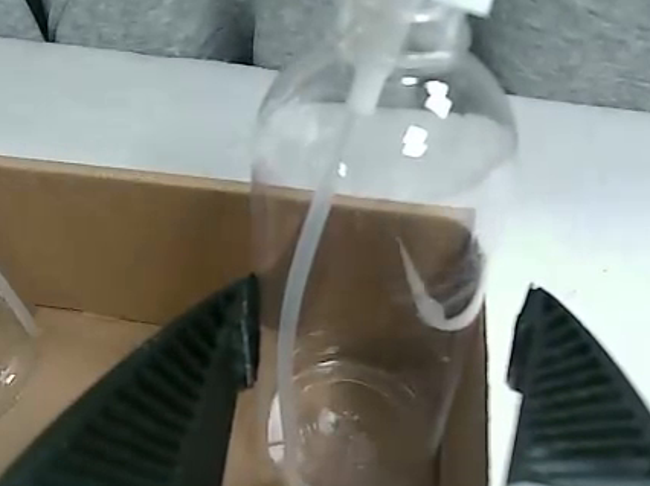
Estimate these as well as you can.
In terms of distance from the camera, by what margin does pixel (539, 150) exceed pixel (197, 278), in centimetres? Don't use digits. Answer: Nine centimetres.
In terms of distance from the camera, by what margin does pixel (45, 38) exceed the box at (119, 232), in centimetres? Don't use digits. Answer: Seventeen centimetres.
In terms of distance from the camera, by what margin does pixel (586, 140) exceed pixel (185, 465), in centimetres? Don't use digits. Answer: Nineteen centimetres.
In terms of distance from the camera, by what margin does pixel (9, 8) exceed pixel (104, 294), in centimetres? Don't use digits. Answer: Fourteen centimetres.
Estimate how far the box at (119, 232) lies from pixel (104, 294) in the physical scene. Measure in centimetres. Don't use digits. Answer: Three centimetres.
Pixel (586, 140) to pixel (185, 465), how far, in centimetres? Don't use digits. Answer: Twenty-four centimetres.
